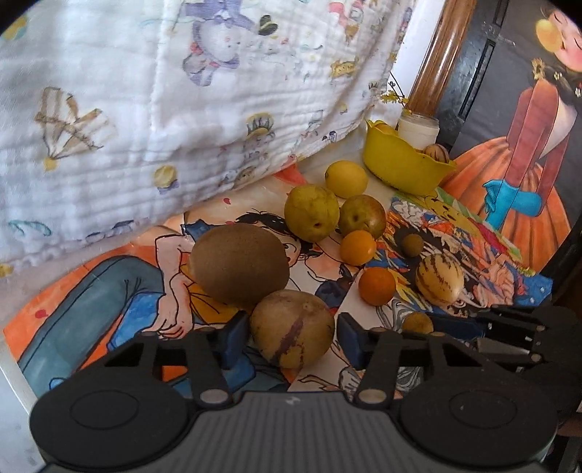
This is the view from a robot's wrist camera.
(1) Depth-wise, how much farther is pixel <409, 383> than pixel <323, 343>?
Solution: 0.028 m
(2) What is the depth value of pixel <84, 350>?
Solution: 0.104 m
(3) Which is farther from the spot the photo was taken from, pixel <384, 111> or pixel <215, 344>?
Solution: pixel <384, 111>
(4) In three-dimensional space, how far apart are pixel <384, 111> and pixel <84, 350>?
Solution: 0.617 m
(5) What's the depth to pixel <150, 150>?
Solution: 0.111 m
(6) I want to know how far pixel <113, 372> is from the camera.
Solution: 0.059 m
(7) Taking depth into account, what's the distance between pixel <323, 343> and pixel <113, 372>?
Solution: 0.103 m
